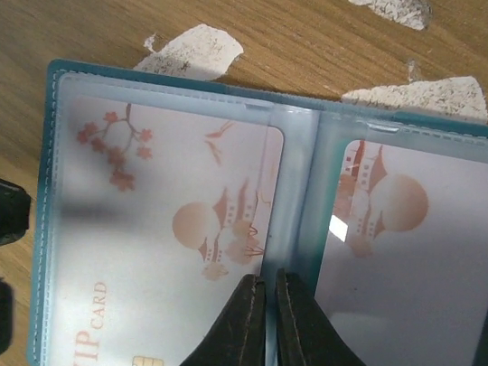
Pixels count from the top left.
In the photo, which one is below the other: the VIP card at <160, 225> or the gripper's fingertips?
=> the gripper's fingertips
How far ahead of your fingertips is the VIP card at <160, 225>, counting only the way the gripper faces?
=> 8 millimetres
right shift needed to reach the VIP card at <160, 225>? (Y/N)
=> N
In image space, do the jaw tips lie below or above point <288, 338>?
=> above
